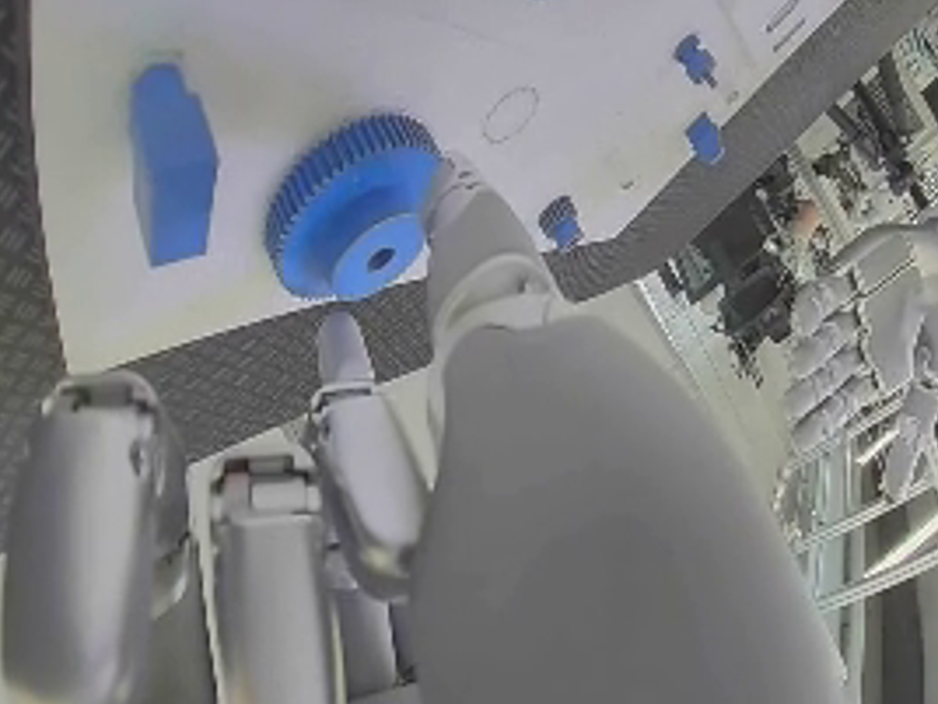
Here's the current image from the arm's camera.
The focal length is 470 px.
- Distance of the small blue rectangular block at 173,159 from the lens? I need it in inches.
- Roughly 2.6 inches
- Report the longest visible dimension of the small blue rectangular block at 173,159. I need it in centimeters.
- Roughly 3.1 centimeters
